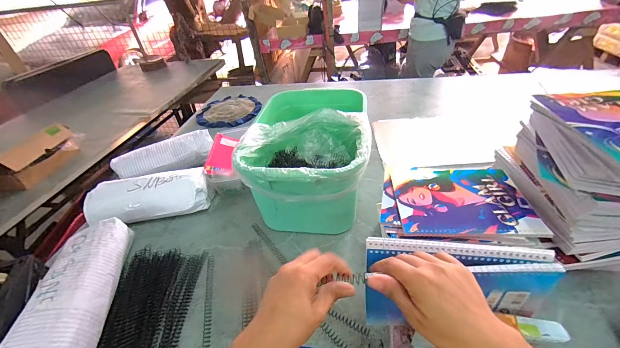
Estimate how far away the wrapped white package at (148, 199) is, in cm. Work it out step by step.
Edge pixels: (83, 208), (209, 187)
Actual size ~ 30.0 cm
Size in pixels = sqrt((209 - 83)**2 + (208 - 187)**2) = 128 px
Focal length ~ 270 px
Depth = focal length * actual size / size in pixels = 270 * 30.0 / 128 = 63.3 cm
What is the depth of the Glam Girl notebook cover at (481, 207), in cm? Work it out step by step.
Edge pixels: (390, 172), (553, 234)
Actual size ~ 28.5 cm
Size in pixels = sqrt((553 - 390)**2 + (234 - 172)**2) = 174 px
Depth = focal length * actual size / size in pixels = 270 * 28.5 / 174 = 44.2 cm
